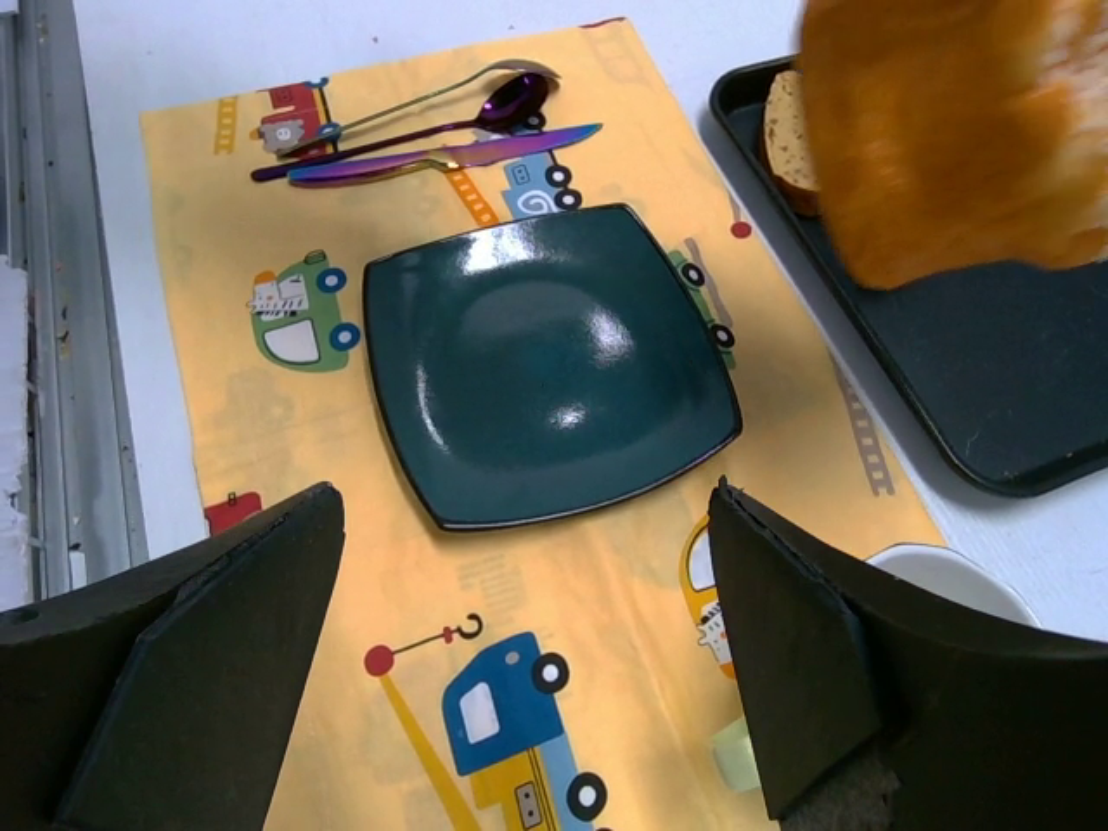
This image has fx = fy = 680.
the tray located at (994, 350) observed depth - 41.3 centimeters
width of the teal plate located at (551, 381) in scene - 18.5 centimeters
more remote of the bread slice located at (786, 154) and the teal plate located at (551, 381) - The bread slice
